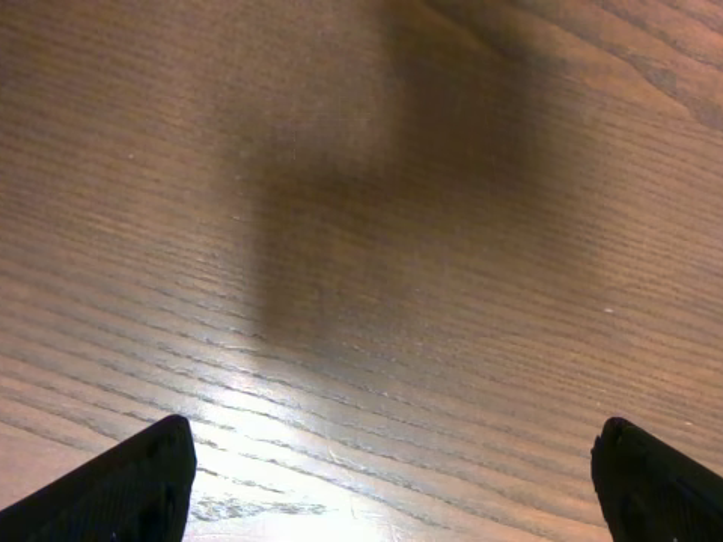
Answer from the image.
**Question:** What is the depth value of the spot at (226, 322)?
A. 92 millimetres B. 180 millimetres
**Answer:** B

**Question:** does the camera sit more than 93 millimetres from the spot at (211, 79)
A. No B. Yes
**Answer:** B

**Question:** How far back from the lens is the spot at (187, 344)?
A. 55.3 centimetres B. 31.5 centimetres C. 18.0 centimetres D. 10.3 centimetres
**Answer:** C

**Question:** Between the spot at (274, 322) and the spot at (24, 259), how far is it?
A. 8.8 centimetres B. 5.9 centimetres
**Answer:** A

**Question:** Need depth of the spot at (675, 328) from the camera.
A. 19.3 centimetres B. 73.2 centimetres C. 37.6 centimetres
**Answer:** A

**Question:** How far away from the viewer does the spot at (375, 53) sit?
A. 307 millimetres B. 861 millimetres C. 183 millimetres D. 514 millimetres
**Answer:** C

